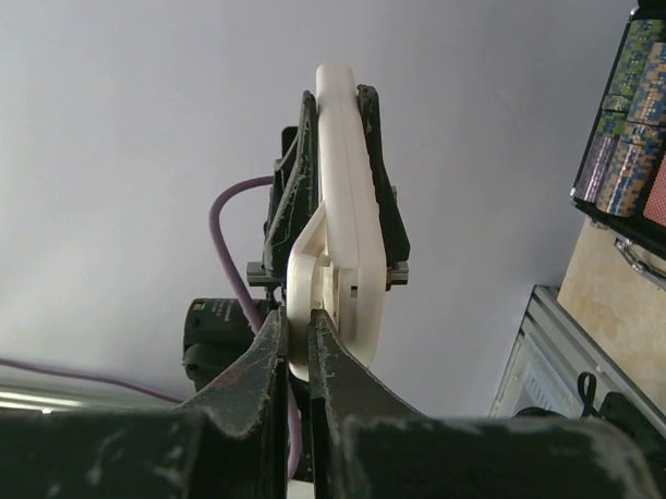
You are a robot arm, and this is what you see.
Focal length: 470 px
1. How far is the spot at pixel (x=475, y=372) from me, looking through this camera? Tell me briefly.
About 73.0 cm.
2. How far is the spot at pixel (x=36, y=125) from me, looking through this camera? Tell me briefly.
About 57.8 cm.
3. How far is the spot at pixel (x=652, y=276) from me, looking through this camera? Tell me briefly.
About 44.4 cm.
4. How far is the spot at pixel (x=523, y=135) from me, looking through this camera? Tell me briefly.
About 59.1 cm.
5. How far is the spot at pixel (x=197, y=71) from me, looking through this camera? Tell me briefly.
About 55.5 cm.
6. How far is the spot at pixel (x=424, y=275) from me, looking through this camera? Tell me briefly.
About 66.6 cm.
